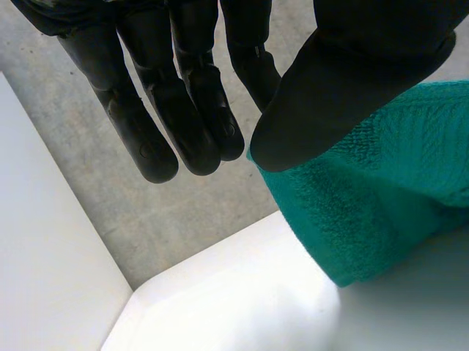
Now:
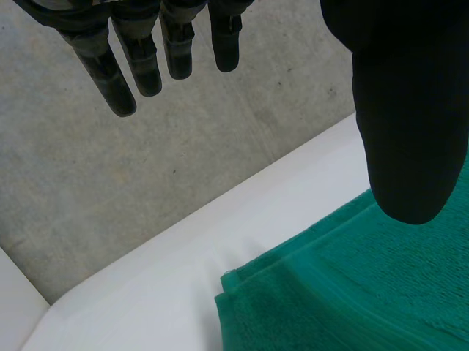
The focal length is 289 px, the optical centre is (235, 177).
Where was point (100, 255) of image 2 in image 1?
[177, 249]
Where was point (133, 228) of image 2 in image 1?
[209, 227]
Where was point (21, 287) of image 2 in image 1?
[112, 271]
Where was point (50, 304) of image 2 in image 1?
[133, 290]
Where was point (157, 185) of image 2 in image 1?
[234, 187]
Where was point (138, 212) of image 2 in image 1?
[214, 212]
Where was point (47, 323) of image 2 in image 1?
[134, 306]
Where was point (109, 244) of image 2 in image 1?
[186, 240]
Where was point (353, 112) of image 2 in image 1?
hidden
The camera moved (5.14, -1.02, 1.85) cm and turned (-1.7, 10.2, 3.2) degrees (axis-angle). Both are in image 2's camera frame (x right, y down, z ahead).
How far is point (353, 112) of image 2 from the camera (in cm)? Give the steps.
In image 1: hidden, so can't triangulate
Depth ≈ 71.9 cm
